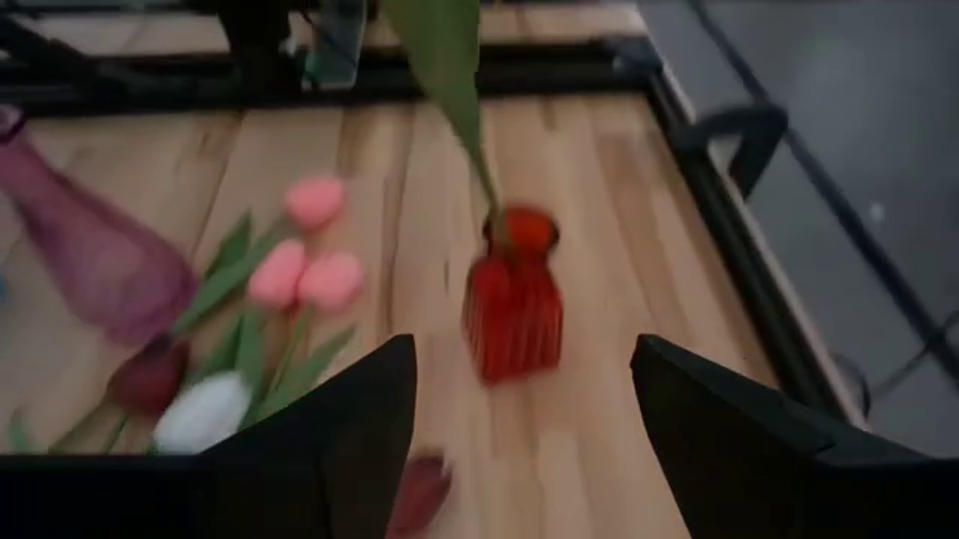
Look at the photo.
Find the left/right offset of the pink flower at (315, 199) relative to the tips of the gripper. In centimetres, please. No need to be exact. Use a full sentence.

Taken left-right from the claw, the pink flower at (315, 199) is located 14 centimetres to the left.

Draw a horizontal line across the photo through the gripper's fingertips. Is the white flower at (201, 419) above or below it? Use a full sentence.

The white flower at (201, 419) appears below the gripper's fingertips in the photo.

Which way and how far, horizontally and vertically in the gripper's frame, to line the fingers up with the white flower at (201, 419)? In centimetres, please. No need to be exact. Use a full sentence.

The alignment correction needed for the white flower at (201, 419) in the gripper's frame is 16 centimetres to the left and 11 centimetres down.

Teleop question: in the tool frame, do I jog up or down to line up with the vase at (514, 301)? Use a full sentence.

In the tool frame, the vertical direction toward the vase at (514, 301) is down.

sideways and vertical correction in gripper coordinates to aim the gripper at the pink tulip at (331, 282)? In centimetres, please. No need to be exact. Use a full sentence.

The alignment correction needed for the pink tulip at (331, 282) in the gripper's own frame is 11 centimetres to the left and 7 centimetres down.

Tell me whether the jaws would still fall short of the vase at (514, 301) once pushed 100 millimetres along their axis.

Yes

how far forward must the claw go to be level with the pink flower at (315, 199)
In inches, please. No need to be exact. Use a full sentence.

The pink flower at (315, 199) lies ahead of the gripper tips, along the gripper axis, by 11 inches.

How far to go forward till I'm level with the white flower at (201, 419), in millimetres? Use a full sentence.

The forward offset of the white flower at (201, 419) from the gripper's fingertips along the gripper's pointing direction is 114 millimetres.

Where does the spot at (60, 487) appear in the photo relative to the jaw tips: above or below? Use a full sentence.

In the photo, the spot at (60, 487) is below the jaw tips.

